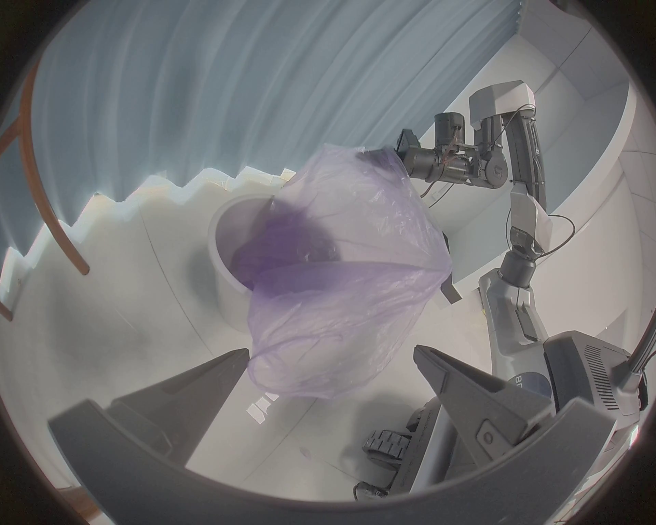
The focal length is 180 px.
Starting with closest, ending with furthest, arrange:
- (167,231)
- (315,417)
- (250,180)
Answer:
1. (315,417)
2. (167,231)
3. (250,180)

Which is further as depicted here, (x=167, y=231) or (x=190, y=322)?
(x=167, y=231)

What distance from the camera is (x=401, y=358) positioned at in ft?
1.830

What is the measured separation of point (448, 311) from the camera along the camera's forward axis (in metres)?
0.970

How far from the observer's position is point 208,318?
0.339 meters

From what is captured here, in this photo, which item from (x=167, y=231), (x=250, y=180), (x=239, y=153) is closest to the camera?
(x=167, y=231)

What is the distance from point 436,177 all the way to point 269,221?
319mm

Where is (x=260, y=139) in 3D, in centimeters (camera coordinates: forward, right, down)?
(57.9, -26.5, -48.3)

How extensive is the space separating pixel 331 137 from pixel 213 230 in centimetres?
84.8

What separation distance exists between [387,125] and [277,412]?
146.9 cm

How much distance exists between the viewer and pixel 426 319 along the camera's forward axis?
0.788 m

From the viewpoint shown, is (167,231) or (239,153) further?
(239,153)

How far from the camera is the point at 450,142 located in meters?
0.226

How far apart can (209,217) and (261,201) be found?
0.307m

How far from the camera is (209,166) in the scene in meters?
0.527

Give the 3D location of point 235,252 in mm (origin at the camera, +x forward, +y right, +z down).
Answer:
(352, -197, -23)

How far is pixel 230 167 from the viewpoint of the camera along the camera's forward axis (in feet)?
1.801

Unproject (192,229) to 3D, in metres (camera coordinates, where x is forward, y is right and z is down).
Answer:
(0.423, -0.386, -0.095)

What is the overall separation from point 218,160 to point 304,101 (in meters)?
0.384

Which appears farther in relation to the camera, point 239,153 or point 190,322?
point 239,153

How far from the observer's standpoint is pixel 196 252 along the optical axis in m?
0.401

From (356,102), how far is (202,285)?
97.5 centimetres

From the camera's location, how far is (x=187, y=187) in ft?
1.586
